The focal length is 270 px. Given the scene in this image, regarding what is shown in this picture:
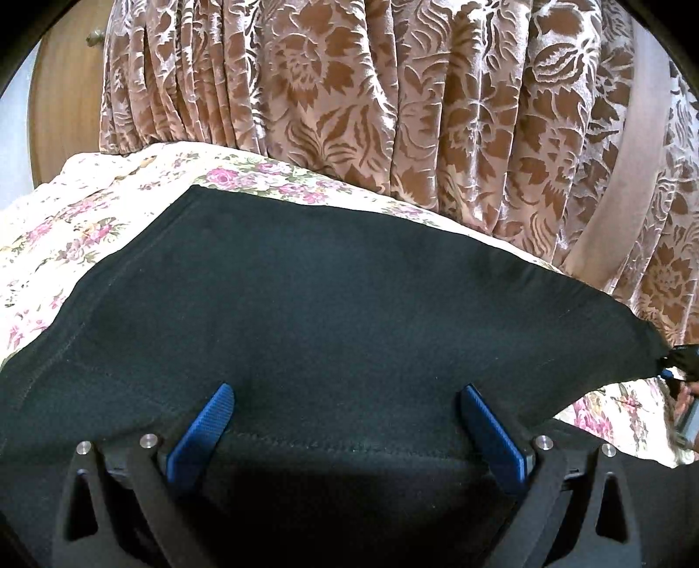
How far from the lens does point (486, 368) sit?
5.51 inches

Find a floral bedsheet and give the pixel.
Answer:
[65,227]

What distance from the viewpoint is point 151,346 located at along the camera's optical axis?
0.112 metres

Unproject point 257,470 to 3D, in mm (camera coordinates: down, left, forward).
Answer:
(65, 35, 87)

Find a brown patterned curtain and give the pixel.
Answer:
[393, 109]

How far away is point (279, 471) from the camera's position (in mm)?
88

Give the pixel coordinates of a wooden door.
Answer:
(65, 88)

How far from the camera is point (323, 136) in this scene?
35.1 cm

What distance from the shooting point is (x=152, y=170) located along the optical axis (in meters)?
0.302

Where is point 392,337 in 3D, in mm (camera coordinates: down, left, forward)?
(18, -25, 146)

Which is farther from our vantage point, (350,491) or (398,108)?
(398,108)

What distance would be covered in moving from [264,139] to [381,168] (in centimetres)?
21.0

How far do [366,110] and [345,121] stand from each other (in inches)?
1.46

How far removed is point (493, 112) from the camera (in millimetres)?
256

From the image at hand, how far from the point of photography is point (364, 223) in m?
0.211

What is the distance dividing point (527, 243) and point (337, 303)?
37.9 cm

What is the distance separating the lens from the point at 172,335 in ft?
0.394

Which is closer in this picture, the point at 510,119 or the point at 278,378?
the point at 278,378

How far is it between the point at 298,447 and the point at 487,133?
41.2cm

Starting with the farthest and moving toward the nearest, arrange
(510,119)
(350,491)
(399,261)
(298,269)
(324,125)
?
(324,125) > (510,119) > (399,261) > (298,269) > (350,491)
